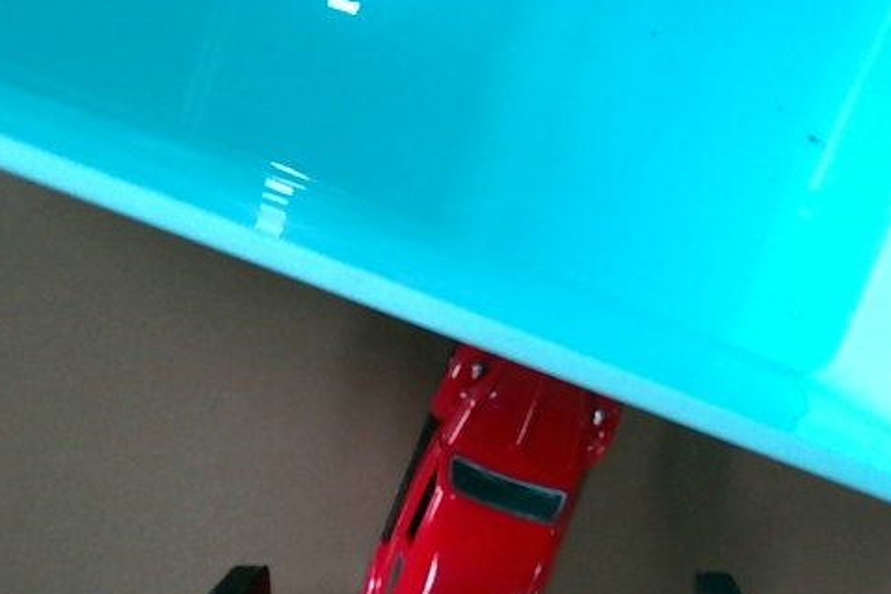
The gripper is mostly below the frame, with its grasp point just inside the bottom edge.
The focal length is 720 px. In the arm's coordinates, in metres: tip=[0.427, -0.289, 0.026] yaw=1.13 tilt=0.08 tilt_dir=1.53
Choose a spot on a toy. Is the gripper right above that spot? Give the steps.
Toy: at (512, 442)
Spot straight below the gripper: (487, 585)
Gap right in the picture ≈ 0.006 m
Gap up in the picture ≈ 0.037 m
Picture right, in the arm's axes = (cos(yaw), sin(yaw)) = (cos(1.13), sin(1.13)) = (0.427, 0.904)
Picture up, in the arm's axes = (-sin(yaw), cos(yaw)) = (-0.904, 0.427)
Move = gap right · picture right + gap up · picture up = 0.006 · (0.427, 0.904) + 0.037 · (-0.904, 0.427) = (-0.031, 0.021) m
Goal = tip + move = (0.427, -0.289) + (-0.031, 0.021) = (0.396, -0.268) m
Distance to move = √((-0.031)² + 0.021²) = 0.037 m
Lined up (within 0.02 m)? 0.037 ≥ 0.02, so no
